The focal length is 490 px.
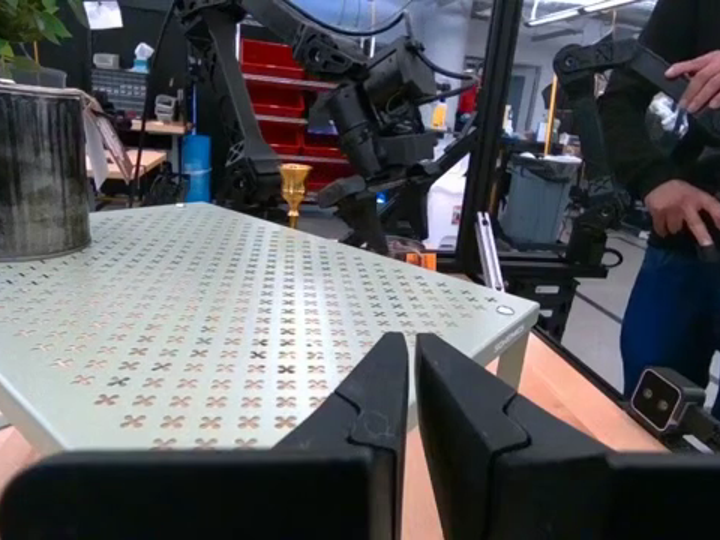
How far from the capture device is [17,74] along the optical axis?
566 millimetres

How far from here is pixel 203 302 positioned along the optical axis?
0.771 feet

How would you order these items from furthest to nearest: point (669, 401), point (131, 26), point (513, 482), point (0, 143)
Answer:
point (131, 26), point (669, 401), point (0, 143), point (513, 482)

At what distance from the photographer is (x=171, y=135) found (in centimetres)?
399.0

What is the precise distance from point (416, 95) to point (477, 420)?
0.541 m

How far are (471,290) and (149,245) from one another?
200mm

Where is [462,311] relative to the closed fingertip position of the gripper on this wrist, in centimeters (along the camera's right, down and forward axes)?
(4.1, 0.1, 14.2)

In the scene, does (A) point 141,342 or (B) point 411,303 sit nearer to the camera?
(A) point 141,342

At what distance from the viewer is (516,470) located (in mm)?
52

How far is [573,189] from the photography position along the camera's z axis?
2.737 ft

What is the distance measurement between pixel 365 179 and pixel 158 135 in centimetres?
391.7

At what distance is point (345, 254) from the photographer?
0.327 m

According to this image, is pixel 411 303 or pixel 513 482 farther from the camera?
pixel 411 303

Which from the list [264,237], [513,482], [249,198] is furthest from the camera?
[249,198]

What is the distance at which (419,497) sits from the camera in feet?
1.082

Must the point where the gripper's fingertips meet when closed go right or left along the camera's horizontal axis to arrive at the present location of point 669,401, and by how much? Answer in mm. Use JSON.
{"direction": "right", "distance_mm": 259}

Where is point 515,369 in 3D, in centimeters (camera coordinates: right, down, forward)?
(8.5, 5.4, 26.2)

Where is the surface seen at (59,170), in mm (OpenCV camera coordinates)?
(-168, -56, 273)

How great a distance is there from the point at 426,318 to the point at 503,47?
618 millimetres

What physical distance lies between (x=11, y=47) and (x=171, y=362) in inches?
21.62

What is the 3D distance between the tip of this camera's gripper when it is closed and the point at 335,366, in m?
0.082

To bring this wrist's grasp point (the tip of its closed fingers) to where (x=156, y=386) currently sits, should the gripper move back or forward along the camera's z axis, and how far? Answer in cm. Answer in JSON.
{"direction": "forward", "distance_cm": 5.5}

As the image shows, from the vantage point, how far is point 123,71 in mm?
4649

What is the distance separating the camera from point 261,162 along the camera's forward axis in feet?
2.300

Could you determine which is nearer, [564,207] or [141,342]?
[141,342]

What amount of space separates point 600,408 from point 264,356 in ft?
1.298

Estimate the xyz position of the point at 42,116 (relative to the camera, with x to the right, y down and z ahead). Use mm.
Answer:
(-169, -82, 259)
